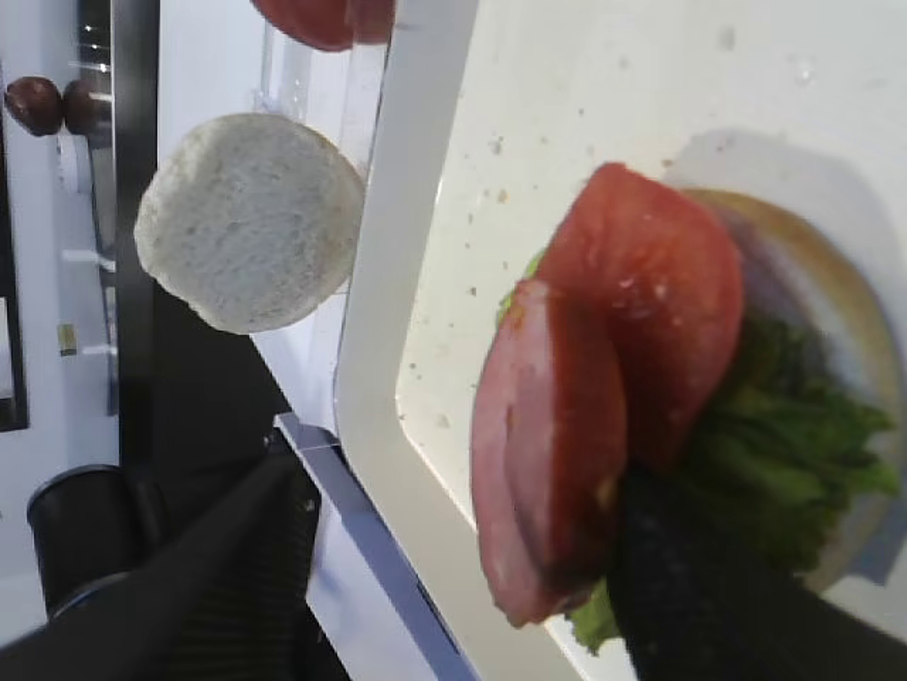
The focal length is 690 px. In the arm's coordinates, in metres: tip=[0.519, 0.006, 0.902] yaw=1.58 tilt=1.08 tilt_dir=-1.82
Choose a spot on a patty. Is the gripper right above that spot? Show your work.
Patty: pixel (546, 441)
Going straight down, the gripper lands at: (497, 501)
Gap right in the picture ≈ 0.014 m
Gap up in the picture ≈ 0.015 m
Picture right, in the arm's axes = (cos(yaw), sin(yaw)) = (cos(1.58), sin(1.58)) = (-0.009, 1.000)
Picture up, in the arm's axes = (-sin(yaw), cos(yaw)) = (-1.000, -0.009)
Move = gap right × picture right + gap up × picture up = 0.014 × (-0.009, 1.000) + 0.015 × (-1.000, -0.009) = (-0.015, 0.014) m
New position = tip + move = (0.519, 0.006) + (-0.015, 0.014) = (0.504, 0.020) m
Distance to move = √((-0.015)² + 0.014²) = 0.021 m
Lined up (within 0.02 m)? 0.021 ≥ 0.02, so no
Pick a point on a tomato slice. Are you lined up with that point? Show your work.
Tomato slice: pixel (666, 284)
Going straight down, the gripper lands at: (497, 501)
Gap right in the picture ≈ 0.007 m
Gap up in the picture ≈ 0.038 m
Picture right, in the arm's axes = (cos(yaw), sin(yaw)) = (cos(1.58), sin(1.58)) = (-0.009, 1.000)
Picture up, in the arm's axes = (-sin(yaw), cos(yaw)) = (-1.000, -0.009)
Move = gap right × picture right + gap up × picture up = 0.007 × (-0.009, 1.000) + 0.038 × (-1.000, -0.009) = (-0.038, 0.007) m
New position = tip + move = (0.519, 0.006) + (-0.038, 0.007) = (0.481, 0.013) m
Distance to move = √((-0.038)² + 0.007²) = 0.039 m
Lined up (within 0.02 m)? 0.039 ≥ 0.02, so no
